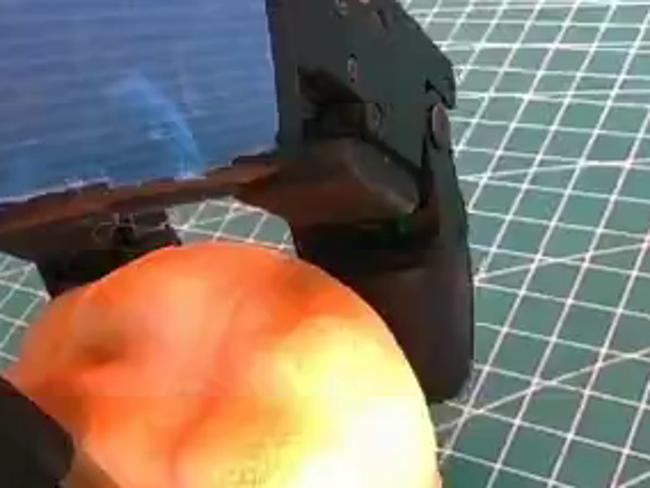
Operator: The spot at pixel (378, 386) closer than 4 in to the lens?
Robot: no
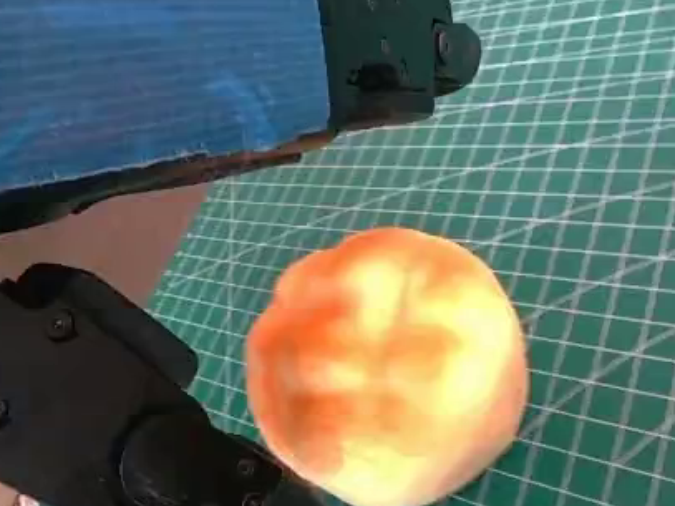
Operator: The spot at pixel (491, 478) closer than 15 in to the lens?
Robot: yes
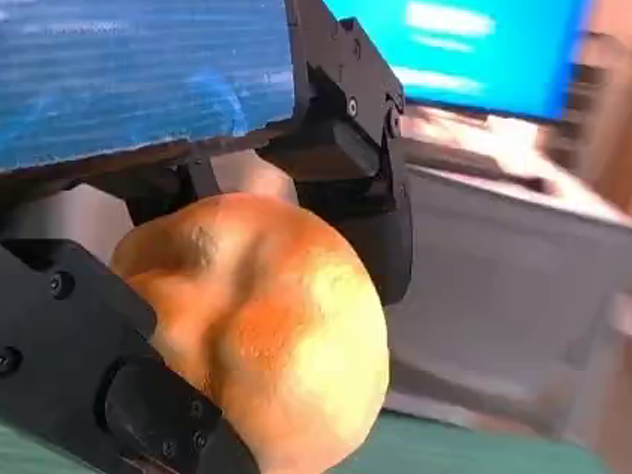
Operator: The spot at pixel (433, 450) closer than 10 in to the lens?
Robot: no
